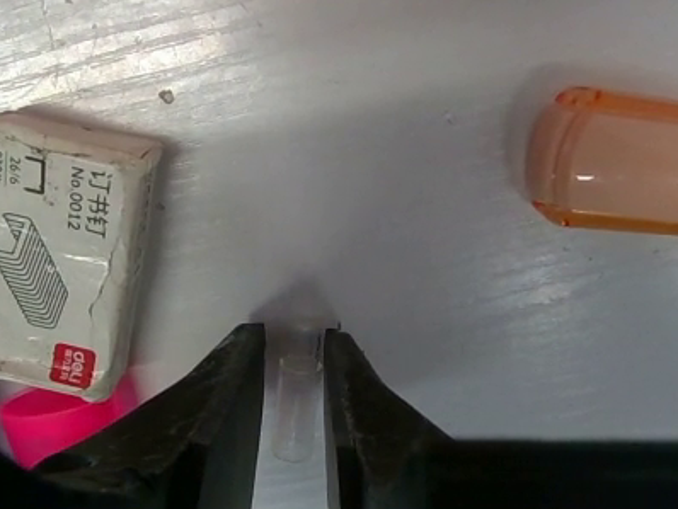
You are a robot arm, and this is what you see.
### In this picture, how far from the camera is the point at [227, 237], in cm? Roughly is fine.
14 centimeters.

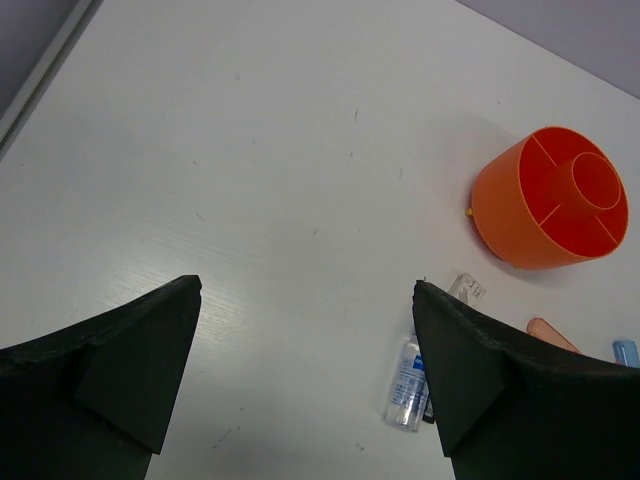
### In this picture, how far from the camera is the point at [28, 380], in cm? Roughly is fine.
6 centimeters.

